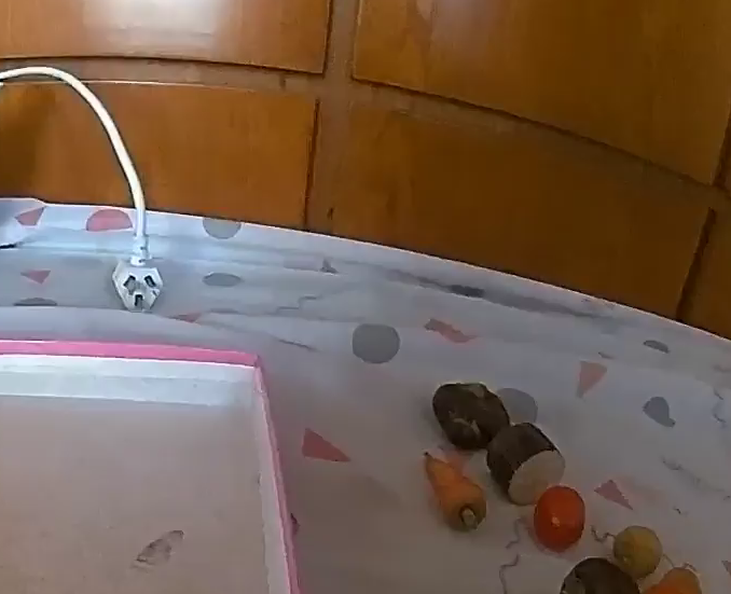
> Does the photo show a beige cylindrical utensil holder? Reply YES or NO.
NO.
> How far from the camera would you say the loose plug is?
42.1 cm.
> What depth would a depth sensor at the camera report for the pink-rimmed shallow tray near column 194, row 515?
24.7 cm.
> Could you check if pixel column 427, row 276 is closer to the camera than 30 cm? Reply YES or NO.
NO.
